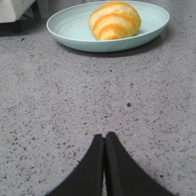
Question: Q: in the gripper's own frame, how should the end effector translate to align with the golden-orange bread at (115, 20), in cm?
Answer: 1.6 to the right, then 6.9 up

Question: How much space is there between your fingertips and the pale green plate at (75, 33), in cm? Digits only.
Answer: 27.7

